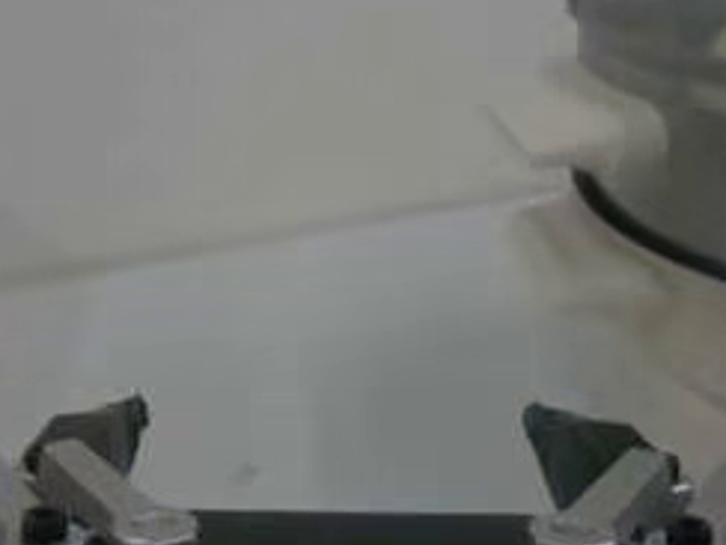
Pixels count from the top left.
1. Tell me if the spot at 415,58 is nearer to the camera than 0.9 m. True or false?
true
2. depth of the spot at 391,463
approx. 0.489 m
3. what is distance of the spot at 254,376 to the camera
approx. 0.571 m
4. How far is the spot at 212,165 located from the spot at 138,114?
approx. 0.064 m
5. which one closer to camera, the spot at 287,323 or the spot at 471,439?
the spot at 471,439
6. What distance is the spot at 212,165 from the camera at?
approx. 0.699 m
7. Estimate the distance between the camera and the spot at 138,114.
approx. 0.675 m
